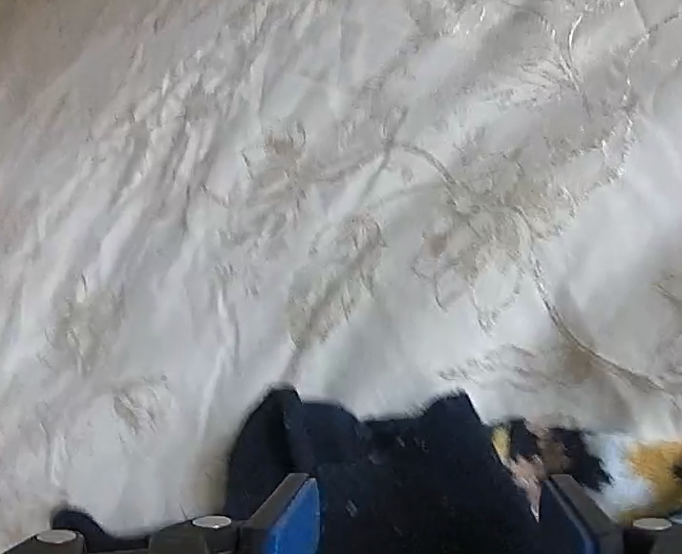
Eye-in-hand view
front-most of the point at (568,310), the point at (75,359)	The point at (568,310).
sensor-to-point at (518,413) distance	19.2 cm.
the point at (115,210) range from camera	46.5 cm.
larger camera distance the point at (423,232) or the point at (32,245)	The point at (32,245).
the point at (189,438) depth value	28.8 cm.
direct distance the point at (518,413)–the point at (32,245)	47.7 cm.
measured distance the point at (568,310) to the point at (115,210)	35.0 cm.
